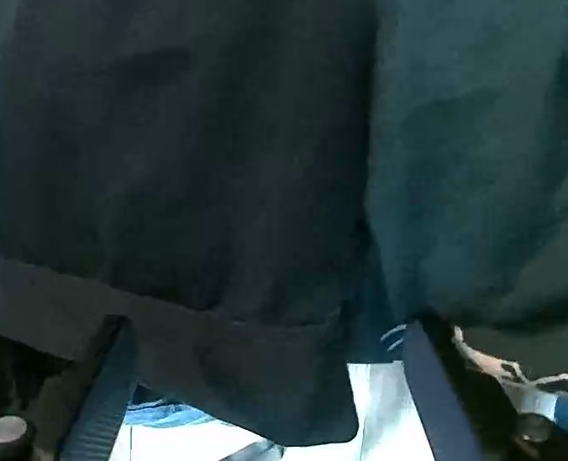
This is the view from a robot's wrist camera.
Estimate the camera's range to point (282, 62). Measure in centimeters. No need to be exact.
Looks like 11 cm.
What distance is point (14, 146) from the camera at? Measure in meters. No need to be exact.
Its depth is about 0.14 m.
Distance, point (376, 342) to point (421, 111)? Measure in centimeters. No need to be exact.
Around 5 cm, point to point.
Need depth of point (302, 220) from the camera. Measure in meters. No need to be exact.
Maybe 0.11 m.
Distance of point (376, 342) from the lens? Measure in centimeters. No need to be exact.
Around 12 cm.
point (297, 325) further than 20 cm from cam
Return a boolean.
False
